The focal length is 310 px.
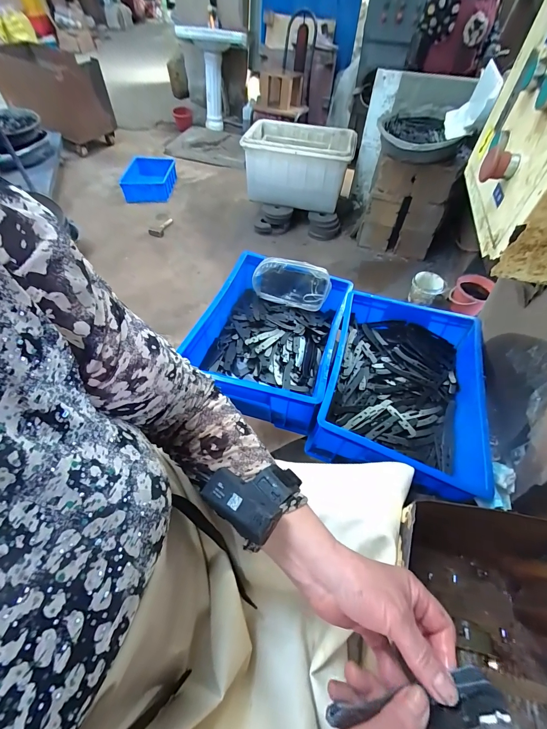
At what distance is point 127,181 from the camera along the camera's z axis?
7.567ft

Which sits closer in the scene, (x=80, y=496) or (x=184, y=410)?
(x=80, y=496)

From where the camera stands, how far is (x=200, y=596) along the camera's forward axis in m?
0.36

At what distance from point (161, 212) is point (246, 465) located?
249.0 cm

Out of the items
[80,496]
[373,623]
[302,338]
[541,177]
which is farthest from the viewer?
[302,338]

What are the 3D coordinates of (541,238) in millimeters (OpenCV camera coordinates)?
(301, -141, 353)

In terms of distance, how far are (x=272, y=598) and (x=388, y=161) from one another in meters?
2.16

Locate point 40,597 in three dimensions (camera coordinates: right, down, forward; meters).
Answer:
(-0.126, 0.126, 0.171)

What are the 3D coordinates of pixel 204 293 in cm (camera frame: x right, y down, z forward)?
(-41.0, -42.2, 187.3)

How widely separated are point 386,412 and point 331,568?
1.509 ft

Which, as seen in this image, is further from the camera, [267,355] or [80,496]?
[267,355]

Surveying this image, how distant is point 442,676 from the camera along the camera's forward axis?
23.1cm

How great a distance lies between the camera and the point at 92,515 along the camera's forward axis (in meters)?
0.20

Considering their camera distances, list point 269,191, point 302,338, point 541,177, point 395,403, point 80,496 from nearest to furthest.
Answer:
point 80,496 → point 541,177 → point 395,403 → point 302,338 → point 269,191

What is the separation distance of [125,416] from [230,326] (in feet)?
1.79

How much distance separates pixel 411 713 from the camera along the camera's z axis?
0.722 ft

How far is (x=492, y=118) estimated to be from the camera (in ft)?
1.64

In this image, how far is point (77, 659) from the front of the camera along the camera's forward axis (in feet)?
0.58

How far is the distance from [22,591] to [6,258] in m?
0.17

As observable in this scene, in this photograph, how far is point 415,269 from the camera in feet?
6.56

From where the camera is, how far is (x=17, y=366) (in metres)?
0.17

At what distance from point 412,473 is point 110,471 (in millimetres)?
438

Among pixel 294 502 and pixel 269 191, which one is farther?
pixel 269 191
